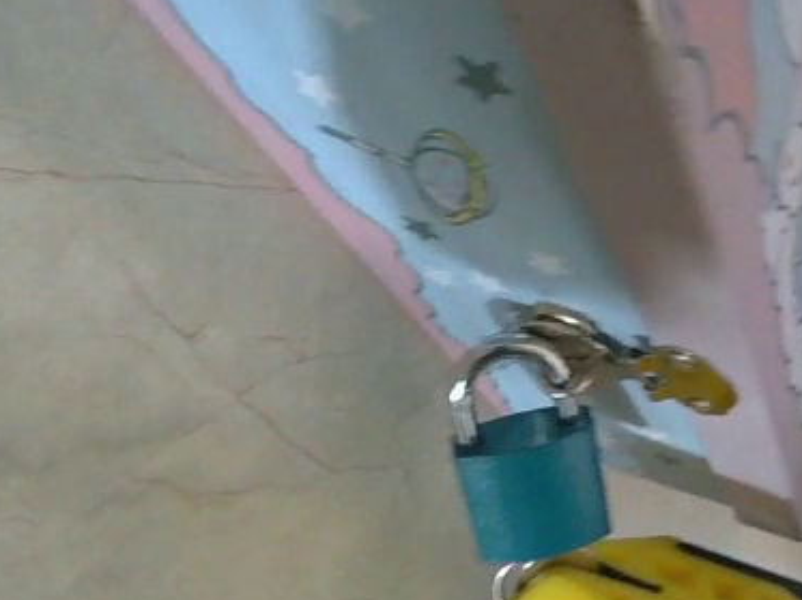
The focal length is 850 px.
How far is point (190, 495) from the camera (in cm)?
13.3
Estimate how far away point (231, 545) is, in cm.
14.3
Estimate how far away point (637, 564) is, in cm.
17.1
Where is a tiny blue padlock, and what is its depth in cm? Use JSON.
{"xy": [530, 474], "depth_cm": 14.0}
